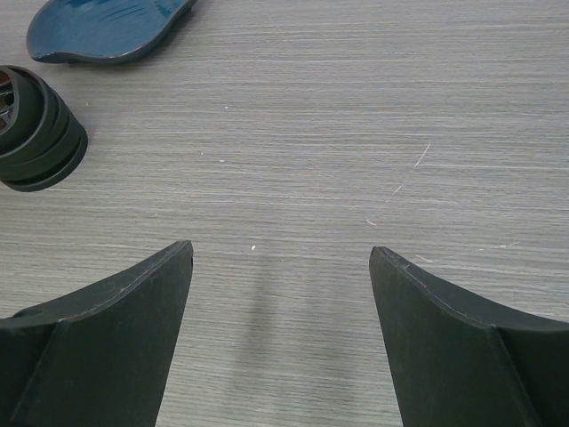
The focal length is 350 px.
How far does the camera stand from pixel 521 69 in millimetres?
334

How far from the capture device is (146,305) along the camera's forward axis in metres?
0.102

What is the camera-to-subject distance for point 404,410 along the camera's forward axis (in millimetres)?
109

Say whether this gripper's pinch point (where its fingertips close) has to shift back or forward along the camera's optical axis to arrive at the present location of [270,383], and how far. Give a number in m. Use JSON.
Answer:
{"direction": "forward", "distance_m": 0.083}

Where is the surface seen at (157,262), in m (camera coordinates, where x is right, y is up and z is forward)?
(-0.043, -0.017, 0.117)

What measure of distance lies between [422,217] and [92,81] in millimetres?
373

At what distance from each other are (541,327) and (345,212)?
222mm

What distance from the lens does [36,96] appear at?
0.288 meters

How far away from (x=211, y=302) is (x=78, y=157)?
0.199m

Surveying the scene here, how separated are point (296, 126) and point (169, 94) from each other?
14.3 centimetres

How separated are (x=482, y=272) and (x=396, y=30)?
0.271 metres

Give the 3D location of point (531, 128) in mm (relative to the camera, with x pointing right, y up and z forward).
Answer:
(216, 74, 303)

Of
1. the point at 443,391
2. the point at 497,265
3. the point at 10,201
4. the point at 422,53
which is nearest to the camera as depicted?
the point at 443,391

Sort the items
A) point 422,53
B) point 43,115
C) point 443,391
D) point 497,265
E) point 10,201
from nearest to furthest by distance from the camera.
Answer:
point 443,391 → point 497,265 → point 43,115 → point 10,201 → point 422,53

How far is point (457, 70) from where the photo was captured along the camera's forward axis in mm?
341

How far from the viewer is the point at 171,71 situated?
378 mm

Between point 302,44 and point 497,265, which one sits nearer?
point 497,265

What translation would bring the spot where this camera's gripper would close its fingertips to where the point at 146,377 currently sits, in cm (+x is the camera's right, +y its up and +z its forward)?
(-3.9, -3.1, -4.6)

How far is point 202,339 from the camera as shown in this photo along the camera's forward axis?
0.820ft

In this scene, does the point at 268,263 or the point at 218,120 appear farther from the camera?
the point at 218,120

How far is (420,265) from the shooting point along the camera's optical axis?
25.9 cm

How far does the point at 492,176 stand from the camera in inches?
11.26

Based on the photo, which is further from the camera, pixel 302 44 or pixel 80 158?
pixel 302 44

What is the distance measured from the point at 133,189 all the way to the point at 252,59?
18.7 cm

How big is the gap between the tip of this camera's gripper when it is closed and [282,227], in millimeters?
134

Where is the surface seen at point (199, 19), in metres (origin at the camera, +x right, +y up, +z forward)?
(-0.103, 0.232, 0.414)

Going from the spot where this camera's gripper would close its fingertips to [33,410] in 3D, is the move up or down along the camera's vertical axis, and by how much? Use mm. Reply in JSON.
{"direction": "down", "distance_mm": 17}
